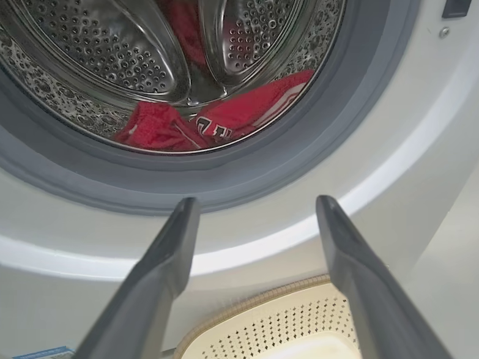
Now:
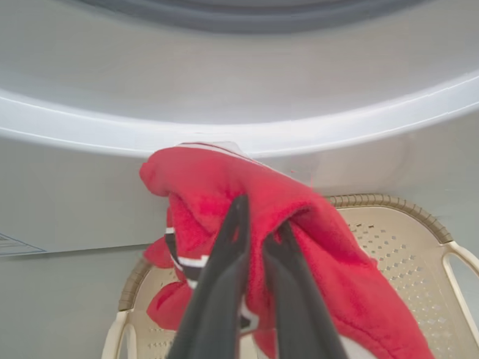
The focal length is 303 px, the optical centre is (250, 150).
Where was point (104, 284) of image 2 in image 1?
out of view
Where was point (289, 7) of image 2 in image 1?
[253, 192]
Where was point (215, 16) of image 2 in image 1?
[221, 202]
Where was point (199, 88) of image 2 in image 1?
[219, 231]
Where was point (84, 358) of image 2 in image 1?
out of view
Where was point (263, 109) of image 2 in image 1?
[255, 235]
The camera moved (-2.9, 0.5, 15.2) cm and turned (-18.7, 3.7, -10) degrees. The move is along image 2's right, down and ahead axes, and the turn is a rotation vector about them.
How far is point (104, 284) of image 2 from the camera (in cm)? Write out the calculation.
Match in image 1: out of view, so can't triangulate
Depth by eye ≈ 31.9 cm
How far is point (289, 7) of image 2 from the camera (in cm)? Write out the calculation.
Match in image 1: (253, 192)
Lens distortion: small
Without the rotation = (253, 192) rotated by (18.7, -3.7, 10) degrees = (235, 91)
Parallax in y = 91 - 7 = 84 px
Pixels from centre = 91 - 150 = -59 px
Depth = (focal length * move down - pixels from centre * move ahead) / parallax = (303 * 0.5 - (-59) * 15.2) / 84 = (151.5 - (-896.8)) / 84 = 1048.3 / 84 = 12.5 cm
